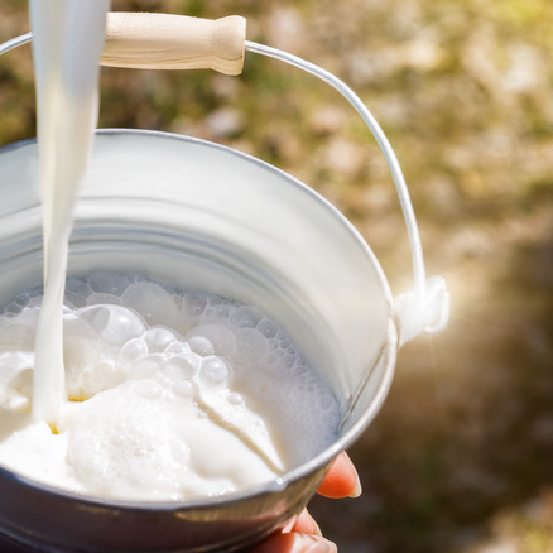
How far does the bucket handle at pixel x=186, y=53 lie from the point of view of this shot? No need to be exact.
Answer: around 17 in
